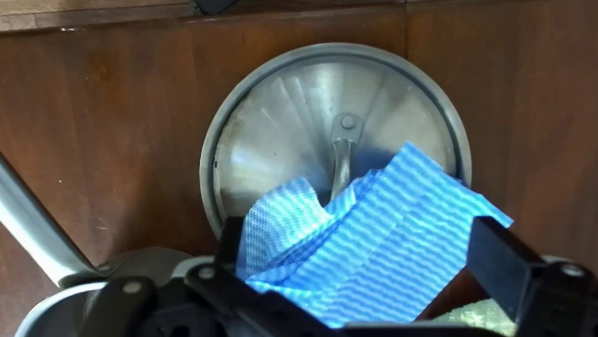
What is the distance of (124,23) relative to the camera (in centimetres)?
28.8

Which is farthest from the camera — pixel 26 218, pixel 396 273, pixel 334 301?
pixel 396 273

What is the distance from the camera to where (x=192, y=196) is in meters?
0.316

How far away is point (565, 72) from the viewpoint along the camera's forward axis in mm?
284

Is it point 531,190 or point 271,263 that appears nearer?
point 271,263

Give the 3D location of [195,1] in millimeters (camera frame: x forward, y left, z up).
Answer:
(999, 249, 399)

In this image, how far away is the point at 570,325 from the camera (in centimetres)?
8.8

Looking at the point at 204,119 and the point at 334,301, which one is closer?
the point at 334,301

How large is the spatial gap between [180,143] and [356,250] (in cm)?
15.4

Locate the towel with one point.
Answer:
(397, 231)

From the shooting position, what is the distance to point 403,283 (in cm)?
29.3

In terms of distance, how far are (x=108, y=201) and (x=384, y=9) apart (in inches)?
9.68

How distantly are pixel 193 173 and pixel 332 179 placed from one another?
0.105 metres

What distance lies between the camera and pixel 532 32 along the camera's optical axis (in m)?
0.279

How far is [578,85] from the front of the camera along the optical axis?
28.7cm

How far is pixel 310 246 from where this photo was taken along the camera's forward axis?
9.33 inches

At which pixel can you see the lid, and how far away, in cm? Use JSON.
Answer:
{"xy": [312, 123], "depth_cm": 29.3}

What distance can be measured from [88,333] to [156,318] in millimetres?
19

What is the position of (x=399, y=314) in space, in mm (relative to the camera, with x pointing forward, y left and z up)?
(303, -73, -107)
